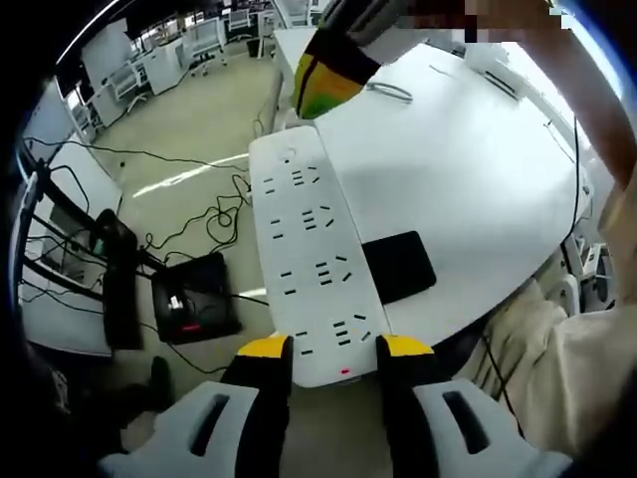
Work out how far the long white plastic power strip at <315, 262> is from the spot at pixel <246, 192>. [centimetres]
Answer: Roughly 104.6 centimetres.
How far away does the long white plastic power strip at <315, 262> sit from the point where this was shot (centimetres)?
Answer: Roughly 14.4 centimetres.
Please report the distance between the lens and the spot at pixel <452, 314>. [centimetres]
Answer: Roughly 14.8 centimetres.
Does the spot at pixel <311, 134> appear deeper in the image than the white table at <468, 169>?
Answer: No.
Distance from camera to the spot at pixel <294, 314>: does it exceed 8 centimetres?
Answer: Yes.
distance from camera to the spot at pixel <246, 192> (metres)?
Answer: Roughly 1.049 metres.
